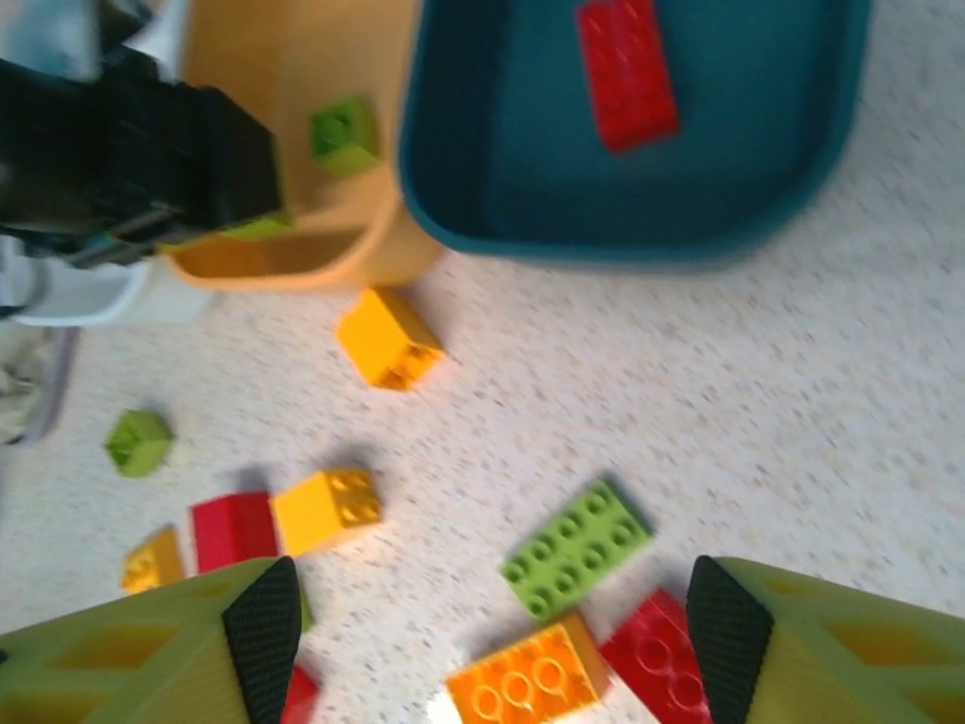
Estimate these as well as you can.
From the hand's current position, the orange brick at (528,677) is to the right.
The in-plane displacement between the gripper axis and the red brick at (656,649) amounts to 63 mm right and 119 mm down.
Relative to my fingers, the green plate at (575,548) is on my right.
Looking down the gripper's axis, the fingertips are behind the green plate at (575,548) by 122 mm.
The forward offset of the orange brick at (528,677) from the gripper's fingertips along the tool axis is 91 mm.
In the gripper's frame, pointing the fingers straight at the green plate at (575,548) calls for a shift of 36 mm right and 106 mm down.
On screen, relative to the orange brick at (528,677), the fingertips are higher.
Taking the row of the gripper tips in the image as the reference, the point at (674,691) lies below it.
